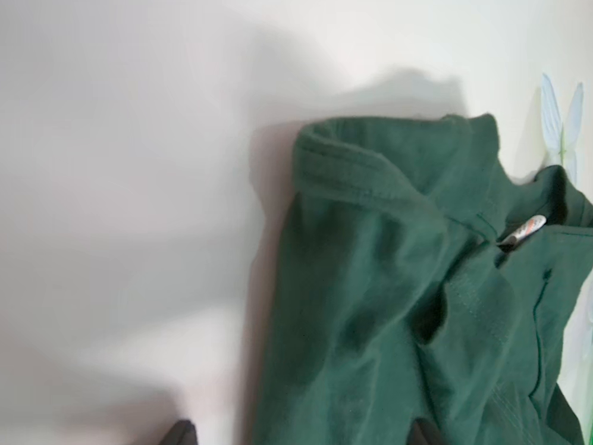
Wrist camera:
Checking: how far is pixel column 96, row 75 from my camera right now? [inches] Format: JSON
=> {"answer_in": 3.2}
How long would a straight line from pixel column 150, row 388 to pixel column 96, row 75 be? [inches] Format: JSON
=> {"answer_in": 2.5}
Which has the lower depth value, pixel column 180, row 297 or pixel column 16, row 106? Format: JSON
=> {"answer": "pixel column 16, row 106"}
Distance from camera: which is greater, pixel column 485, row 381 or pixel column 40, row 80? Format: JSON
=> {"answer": "pixel column 485, row 381"}
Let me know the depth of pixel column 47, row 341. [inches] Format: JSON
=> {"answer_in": 3.1}
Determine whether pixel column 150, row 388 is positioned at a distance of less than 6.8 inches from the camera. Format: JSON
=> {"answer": true}
